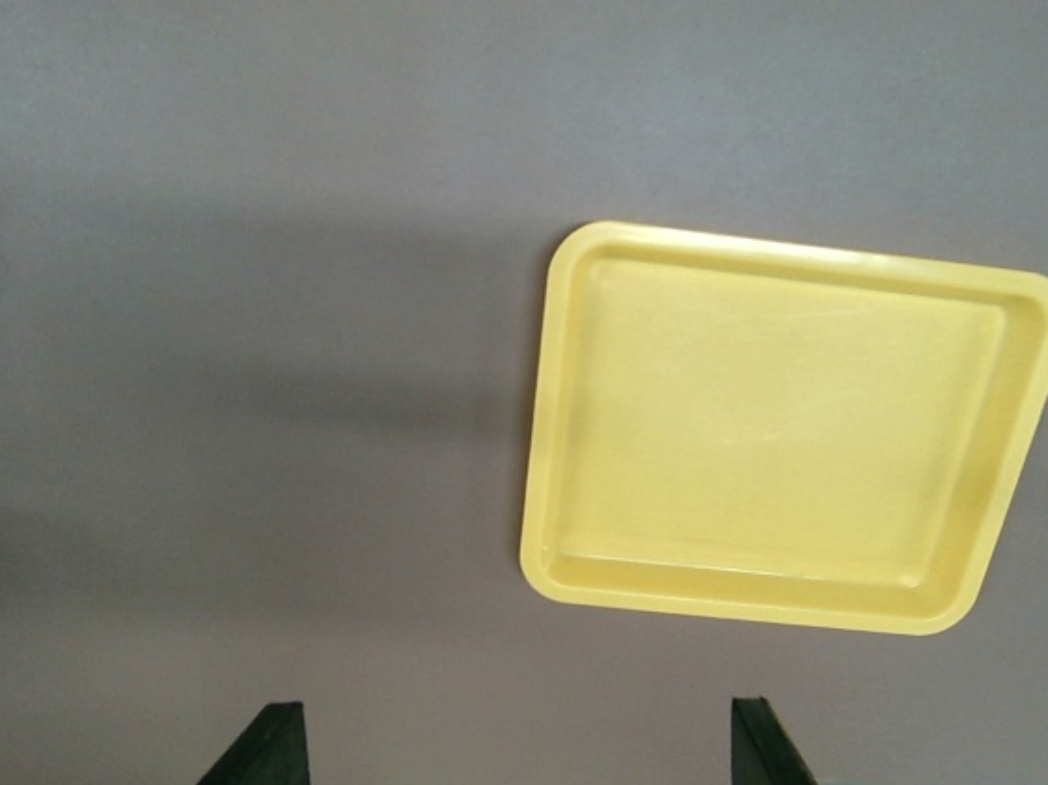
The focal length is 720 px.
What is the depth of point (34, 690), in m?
0.575
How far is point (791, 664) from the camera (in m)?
0.569
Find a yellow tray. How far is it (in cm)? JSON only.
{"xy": [784, 429], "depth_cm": 50.3}
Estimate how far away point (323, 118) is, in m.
0.435
